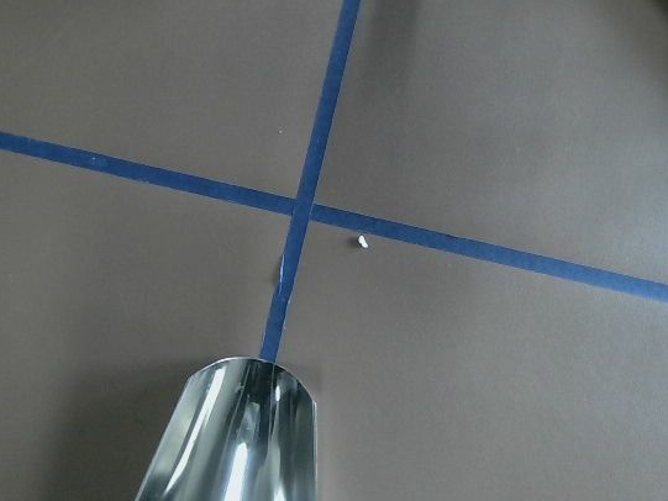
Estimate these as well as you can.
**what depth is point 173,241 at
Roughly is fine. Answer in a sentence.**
It's 325 mm away.

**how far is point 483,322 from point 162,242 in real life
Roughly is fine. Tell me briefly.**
Looks like 190 mm.

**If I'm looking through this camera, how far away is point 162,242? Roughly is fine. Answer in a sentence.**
I'd say 324 mm.

